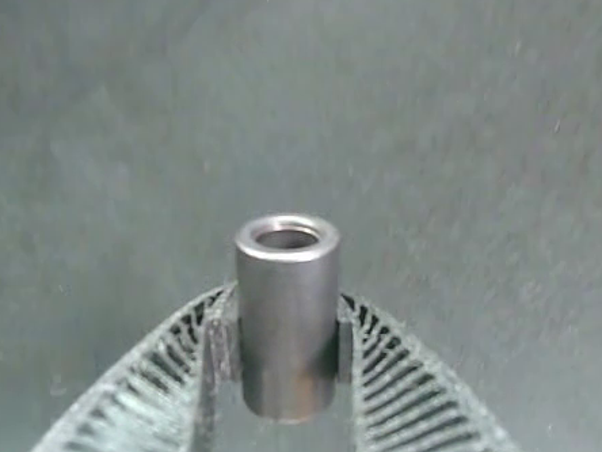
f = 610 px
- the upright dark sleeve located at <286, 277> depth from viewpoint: 11.2 centimeters
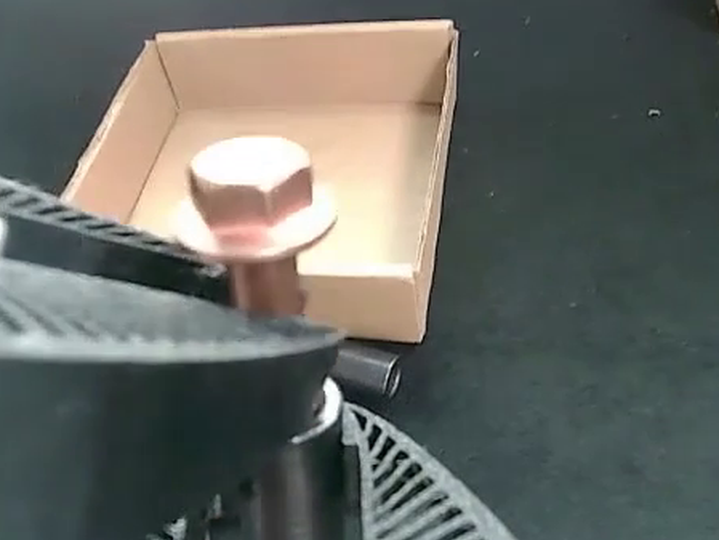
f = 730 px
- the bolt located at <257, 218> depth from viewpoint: 9.1 centimeters
